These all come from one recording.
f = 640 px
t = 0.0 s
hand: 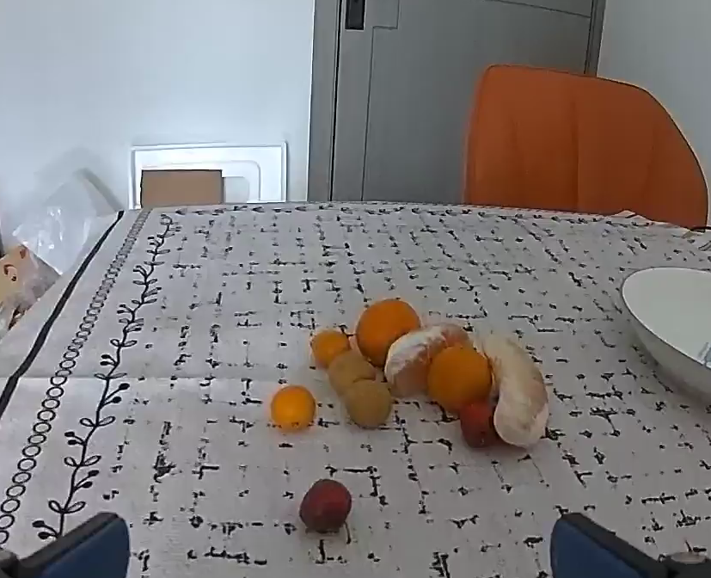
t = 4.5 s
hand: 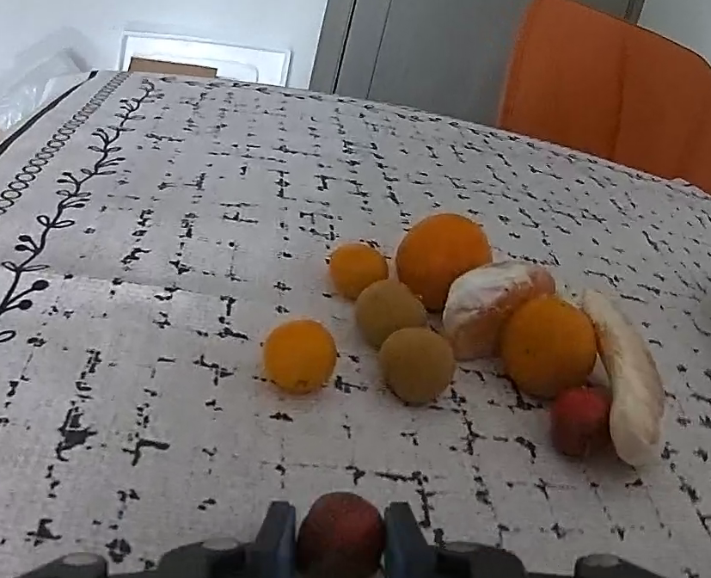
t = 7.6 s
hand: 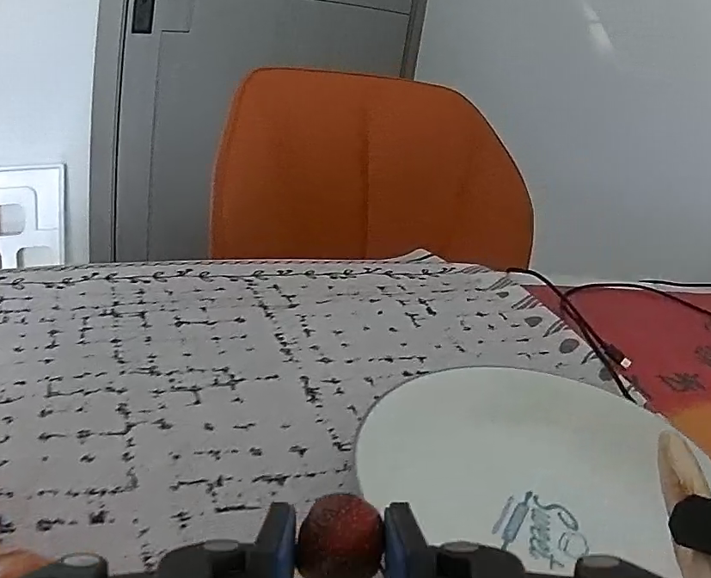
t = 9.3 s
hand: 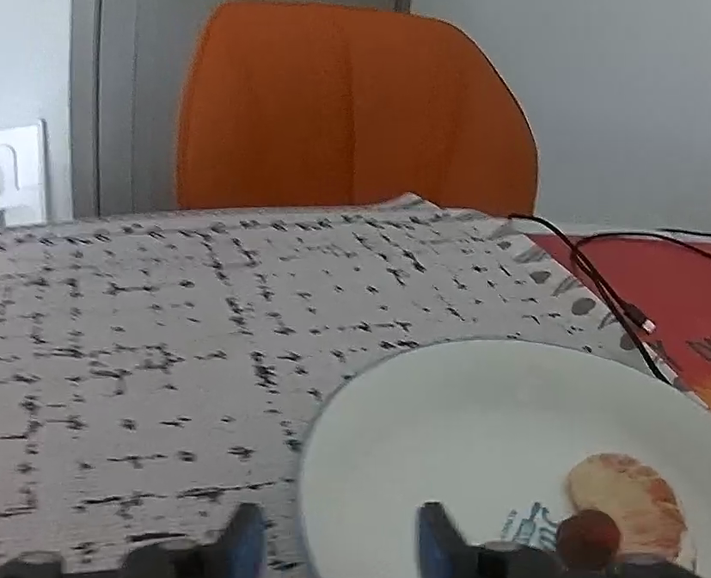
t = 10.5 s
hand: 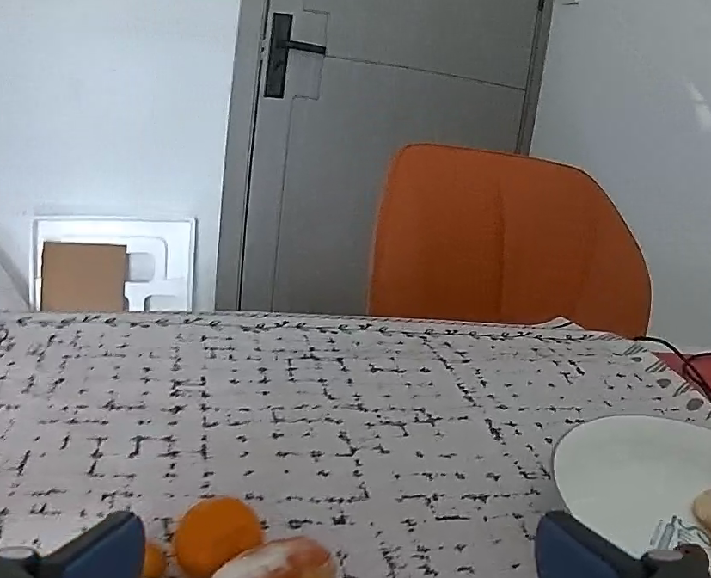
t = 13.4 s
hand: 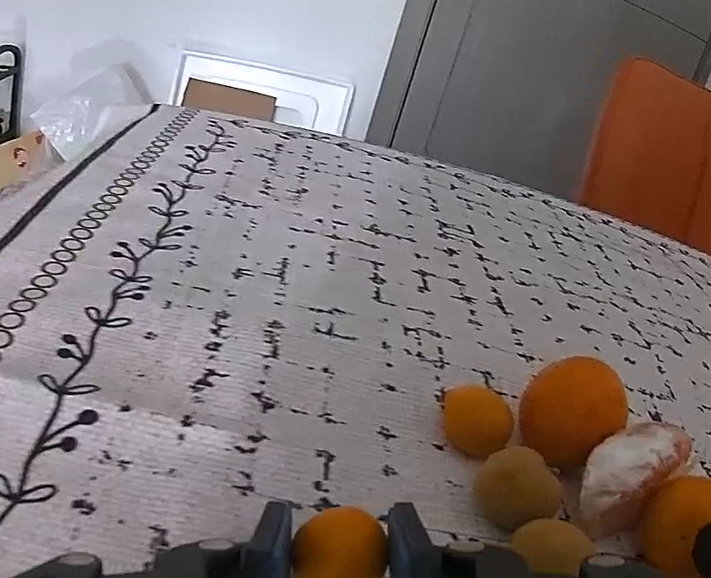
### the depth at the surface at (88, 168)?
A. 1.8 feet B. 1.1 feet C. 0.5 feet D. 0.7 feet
B.

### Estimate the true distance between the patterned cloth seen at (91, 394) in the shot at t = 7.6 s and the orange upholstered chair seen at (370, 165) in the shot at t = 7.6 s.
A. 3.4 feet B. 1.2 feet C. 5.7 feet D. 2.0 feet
D.

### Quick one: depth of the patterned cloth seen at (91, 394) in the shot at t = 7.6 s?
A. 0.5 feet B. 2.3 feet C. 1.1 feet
C.

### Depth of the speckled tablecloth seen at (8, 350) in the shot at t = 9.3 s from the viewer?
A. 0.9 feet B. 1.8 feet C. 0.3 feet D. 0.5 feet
A.

